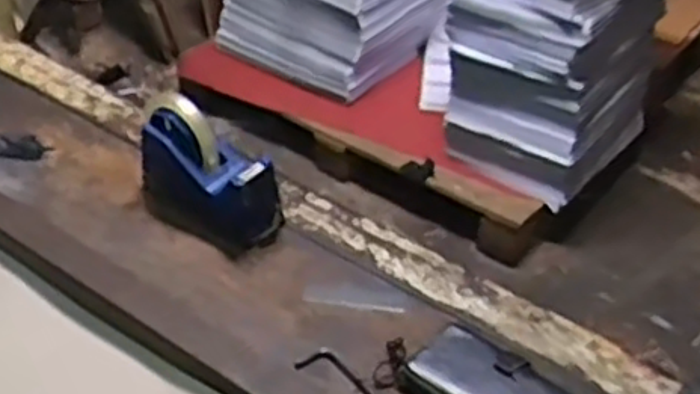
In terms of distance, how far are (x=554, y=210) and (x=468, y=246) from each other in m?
0.224

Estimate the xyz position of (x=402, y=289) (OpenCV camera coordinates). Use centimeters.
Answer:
(5.1, 9.0, 88.4)

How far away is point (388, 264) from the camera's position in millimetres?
912

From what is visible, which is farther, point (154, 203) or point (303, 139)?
point (303, 139)

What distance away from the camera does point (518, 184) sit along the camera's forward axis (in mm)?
2166

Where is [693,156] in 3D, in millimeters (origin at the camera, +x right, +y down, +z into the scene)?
(993, -118, 2616)

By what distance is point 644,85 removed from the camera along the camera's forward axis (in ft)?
8.309

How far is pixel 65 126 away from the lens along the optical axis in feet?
3.613

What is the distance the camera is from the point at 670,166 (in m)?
2.561

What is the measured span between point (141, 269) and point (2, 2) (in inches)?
27.68

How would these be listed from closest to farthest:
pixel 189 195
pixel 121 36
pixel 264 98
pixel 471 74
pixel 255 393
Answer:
1. pixel 255 393
2. pixel 189 195
3. pixel 471 74
4. pixel 264 98
5. pixel 121 36

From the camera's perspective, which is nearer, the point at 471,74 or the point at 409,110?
the point at 471,74

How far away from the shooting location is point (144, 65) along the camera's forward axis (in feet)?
9.412

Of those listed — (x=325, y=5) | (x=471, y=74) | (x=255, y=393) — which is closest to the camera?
(x=255, y=393)

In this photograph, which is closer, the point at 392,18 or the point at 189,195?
the point at 189,195

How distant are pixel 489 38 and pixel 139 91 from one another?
1.173m

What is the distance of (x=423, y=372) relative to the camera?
78.4cm

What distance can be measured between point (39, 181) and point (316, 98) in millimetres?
1521

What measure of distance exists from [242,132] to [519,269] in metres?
0.853

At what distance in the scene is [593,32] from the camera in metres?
1.916

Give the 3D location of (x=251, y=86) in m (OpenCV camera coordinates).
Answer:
(-0.283, -0.315, 2.601)

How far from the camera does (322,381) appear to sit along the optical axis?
78.8cm

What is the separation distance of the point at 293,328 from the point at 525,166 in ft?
4.547
